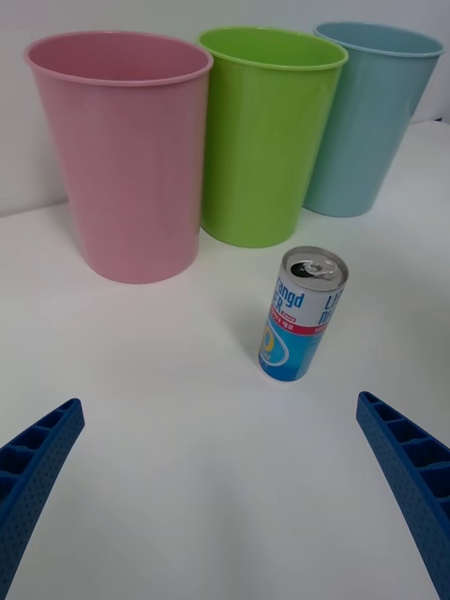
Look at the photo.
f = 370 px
If you push the pink bin at pixel x=128, y=134 toward the centre of the photo, on which side of it are you, left or right?
left
Which side should I shove the blue bin at pixel x=382, y=82 from, left or right, so it slides out of the frame across the more distant side edge?
right
